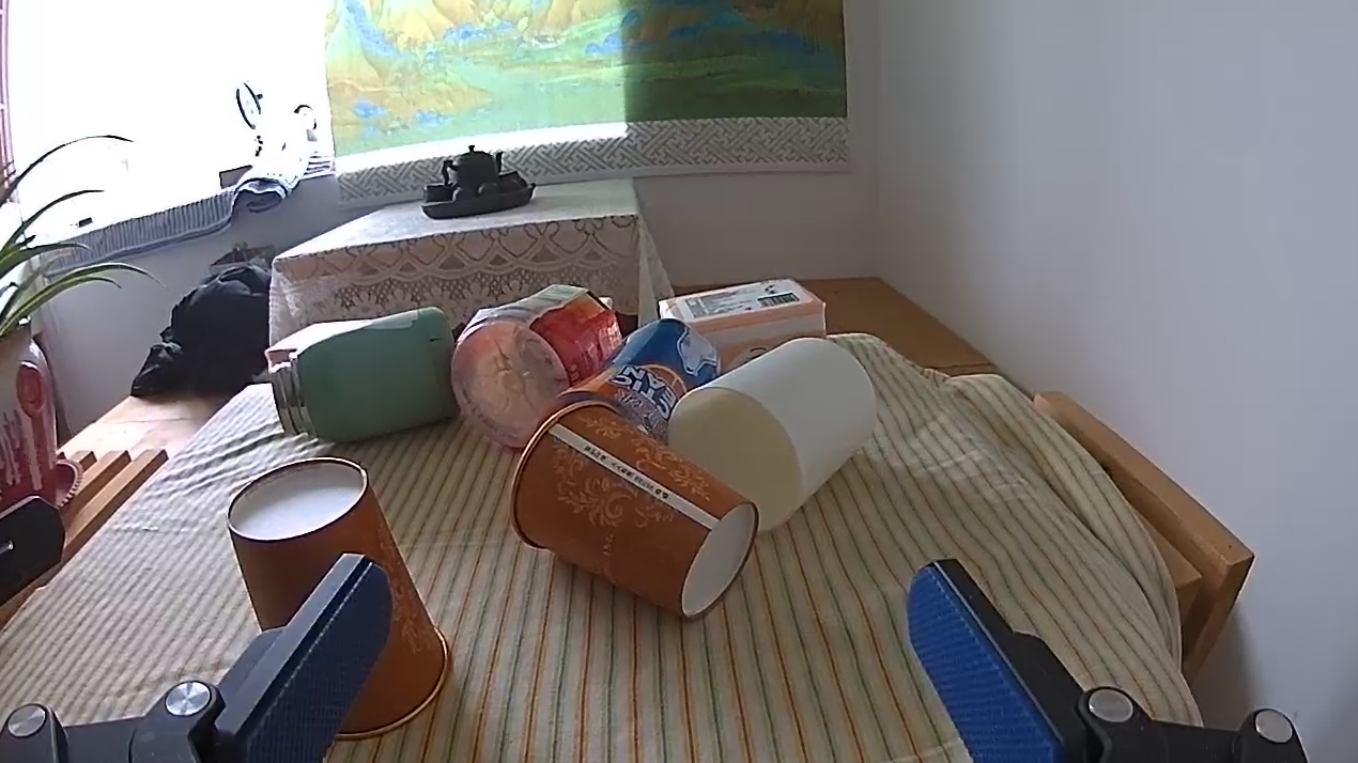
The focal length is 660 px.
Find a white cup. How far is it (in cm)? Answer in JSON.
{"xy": [778, 426], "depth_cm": 27.8}
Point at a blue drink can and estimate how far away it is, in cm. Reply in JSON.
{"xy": [656, 378], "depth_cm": 34.8}
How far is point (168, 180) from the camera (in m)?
2.111
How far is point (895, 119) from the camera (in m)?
1.606
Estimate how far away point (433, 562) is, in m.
0.300
